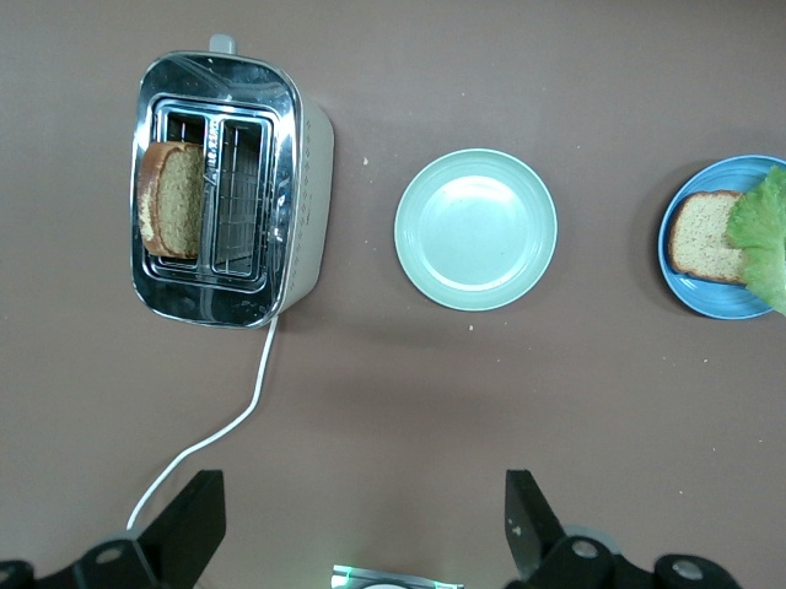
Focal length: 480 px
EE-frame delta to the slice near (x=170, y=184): 187 mm to the left, then 140 mm up, then 259 mm forward
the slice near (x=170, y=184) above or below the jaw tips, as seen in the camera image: above
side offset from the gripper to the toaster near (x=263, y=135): 109 mm to the left
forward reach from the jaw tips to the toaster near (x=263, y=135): 275 mm
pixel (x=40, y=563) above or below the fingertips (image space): below
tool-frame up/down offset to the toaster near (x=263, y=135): 185 mm up
